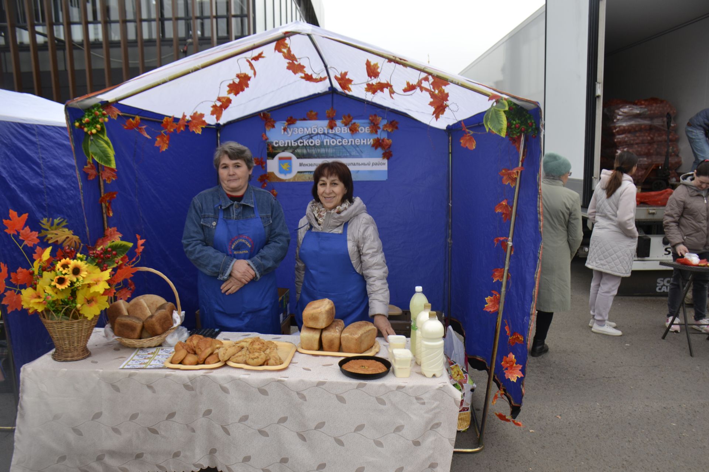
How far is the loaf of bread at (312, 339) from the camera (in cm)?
221.3
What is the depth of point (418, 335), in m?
2.033
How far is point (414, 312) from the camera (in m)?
2.266
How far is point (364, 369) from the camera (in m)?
1.919
